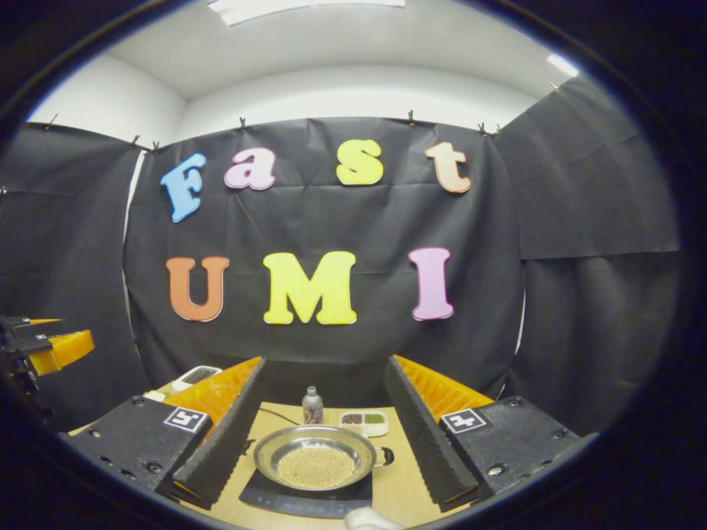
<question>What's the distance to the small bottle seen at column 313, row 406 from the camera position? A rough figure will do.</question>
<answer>about 57cm</answer>
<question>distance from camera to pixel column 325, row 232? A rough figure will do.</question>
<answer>about 90cm</answer>
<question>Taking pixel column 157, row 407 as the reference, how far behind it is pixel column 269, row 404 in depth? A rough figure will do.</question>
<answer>about 67cm</answer>
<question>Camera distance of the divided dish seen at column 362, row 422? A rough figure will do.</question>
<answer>about 62cm</answer>
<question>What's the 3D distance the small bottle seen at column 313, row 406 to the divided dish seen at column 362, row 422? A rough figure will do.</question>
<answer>about 20cm</answer>
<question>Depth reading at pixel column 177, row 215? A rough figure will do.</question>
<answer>about 90cm</answer>
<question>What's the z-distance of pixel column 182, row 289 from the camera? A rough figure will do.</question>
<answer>about 85cm</answer>
